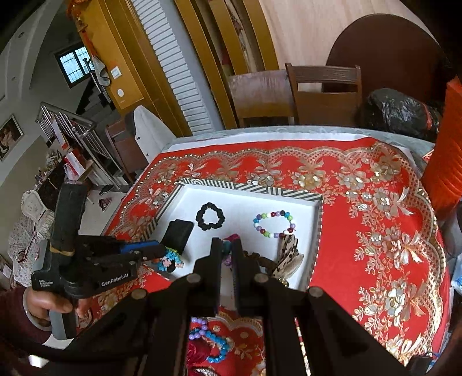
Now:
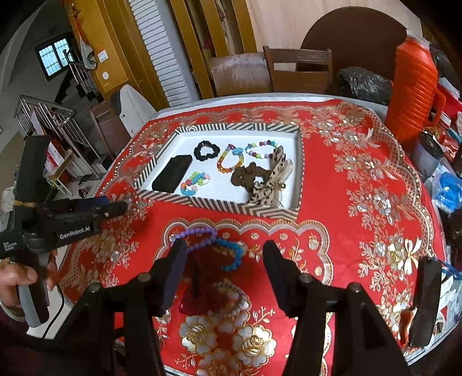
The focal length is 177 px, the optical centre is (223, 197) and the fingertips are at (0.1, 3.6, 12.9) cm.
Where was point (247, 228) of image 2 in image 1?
[237, 326]
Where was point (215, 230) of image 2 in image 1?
[206, 324]
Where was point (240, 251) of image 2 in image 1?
[227, 347]
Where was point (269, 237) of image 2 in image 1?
[259, 339]
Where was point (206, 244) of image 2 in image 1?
[195, 337]
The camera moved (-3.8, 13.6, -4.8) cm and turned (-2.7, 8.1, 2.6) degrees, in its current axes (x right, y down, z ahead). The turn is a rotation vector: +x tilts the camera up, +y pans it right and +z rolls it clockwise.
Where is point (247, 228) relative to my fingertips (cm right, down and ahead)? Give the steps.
Same point in image 1: (237, 326)
Lens distortion: too large to triangulate
Depth by eye ≈ 27.7 cm
Right of the camera = (x − centre x) × depth ÷ focal length = (247 − 223) × 27.7 ÷ 177 = 3.8 cm
Down from the camera = (y − centre y) × depth ÷ focal length = (228 − 197) × 27.7 ÷ 177 = 4.9 cm
Offset = (right, down, depth) − fingertips = (3.8, 4.9, 27.7) − (0.1, 3.6, 12.9) = (3.7, 1.3, 14.8) cm
Between the fingers? no
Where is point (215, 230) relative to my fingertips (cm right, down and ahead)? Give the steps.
Same point in image 1: (206, 324)
Lens distortion: too large to triangulate
Depth by eye ≈ 27.6 cm
Right of the camera = (x − centre x) × depth ÷ focal length = (215 − 223) × 27.6 ÷ 177 = -1.2 cm
Down from the camera = (y − centre y) × depth ÷ focal length = (230 − 197) × 27.6 ÷ 177 = 5.1 cm
Offset = (right, down, depth) − fingertips = (-1.2, 5.1, 27.6) − (0.1, 3.6, 12.9) = (-1.3, 1.5, 14.7) cm
Between the fingers? no
